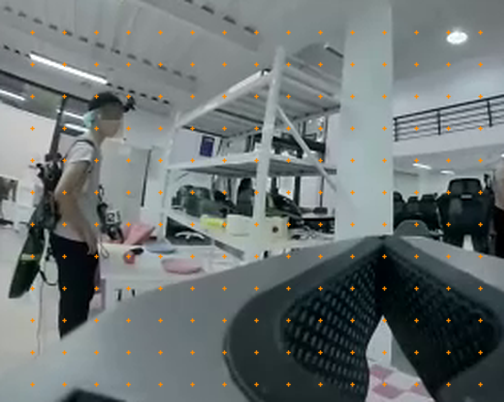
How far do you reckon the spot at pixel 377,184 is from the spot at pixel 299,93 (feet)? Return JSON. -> {"value_ft": 2.3}
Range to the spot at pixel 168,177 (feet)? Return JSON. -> {"value_ft": 10.2}
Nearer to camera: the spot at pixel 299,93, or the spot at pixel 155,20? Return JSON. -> {"value": "spot at pixel 299,93"}
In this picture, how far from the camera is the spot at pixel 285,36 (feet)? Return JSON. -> {"value_ft": 7.6}
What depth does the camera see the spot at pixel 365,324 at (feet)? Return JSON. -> {"value_ft": 0.3}
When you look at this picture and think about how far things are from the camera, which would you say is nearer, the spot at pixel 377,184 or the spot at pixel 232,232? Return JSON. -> {"value": "spot at pixel 377,184"}
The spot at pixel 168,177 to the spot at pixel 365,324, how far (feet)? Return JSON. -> {"value_ft": 10.3}
